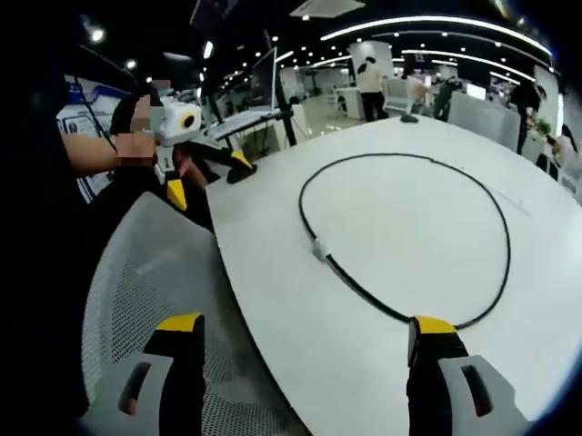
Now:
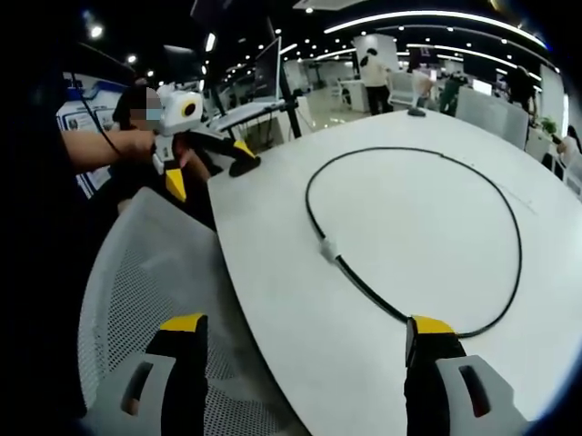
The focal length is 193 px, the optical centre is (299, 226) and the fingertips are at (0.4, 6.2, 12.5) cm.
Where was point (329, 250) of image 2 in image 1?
[320, 250]
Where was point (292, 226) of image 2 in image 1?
[286, 230]
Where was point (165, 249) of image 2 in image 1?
[165, 251]
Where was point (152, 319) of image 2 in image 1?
[151, 319]
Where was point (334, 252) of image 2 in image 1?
[324, 251]
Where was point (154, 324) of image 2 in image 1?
[153, 324]
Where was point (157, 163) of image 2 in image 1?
[159, 173]
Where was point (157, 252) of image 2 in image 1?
[157, 254]
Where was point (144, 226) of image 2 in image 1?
[145, 229]
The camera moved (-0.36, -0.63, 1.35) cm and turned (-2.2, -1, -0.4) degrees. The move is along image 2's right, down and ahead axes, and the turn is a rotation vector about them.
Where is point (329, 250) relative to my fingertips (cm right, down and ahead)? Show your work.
Match in image 1: (320, 250)
Lens distortion: small
With the camera's turn undone = (320, 250) rotated by (2.2, 1, 0.4) degrees = (323, 243)
Parallax in y = 243 - 250 = -7 px, too small to triangulate
Depth by eye ~ 24.3 cm
Right of the camera = (x - centre x) * depth / focal length = (329 - 299) * 24.3 / 193 = 3.8 cm
Down from the camera = (y - centre y) * depth / focal length = (250 - 226) * 24.3 / 193 = 3.0 cm
Offset = (right, down, depth) - fingertips = (3.8, 3.0, 24.3) - (0.4, 6.2, 12.5) = (3.4, -3.2, 11.8) cm
If I closed now, would that point be between the fingertips? no
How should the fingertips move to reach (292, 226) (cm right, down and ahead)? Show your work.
Match in image 1: (286, 230)
Lens distortion: small
With the camera's turn undone = (286, 230) rotated by (2.2, 1, 0.4) degrees = (289, 223)
Parallax in x = 289 - 292 = -3 px, too small to triangulate
Depth by eye ~ 31.3 cm
Right of the camera = (x - centre x) * depth / focal length = (292 - 299) * 31.3 / 193 = -1.1 cm
Down from the camera = (y - centre y) * depth / focal length = (226 - 226) * 31.3 / 193 = 0.0 cm
Offset = (right, down, depth) - fingertips = (-1.1, 0.0, 31.3) - (0.4, 6.2, 12.5) = (-1.5, -6.2, 18.8) cm
If I closed now, would that point be between the fingertips? no
